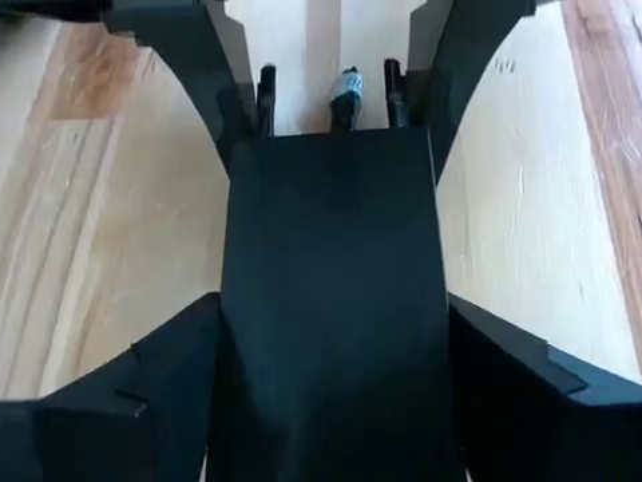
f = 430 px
Give me the range from the camera to point (427, 237). around 9.6cm
Out of point (511, 334) and point (304, 126), which is closer in? point (511, 334)
Depth check: is point (91, 83) in front of the strip seen at (339, 308) from the camera's point of view? (Y/N) N
how far away is the strip seen at (339, 308) from point (197, 269) around 7.4cm
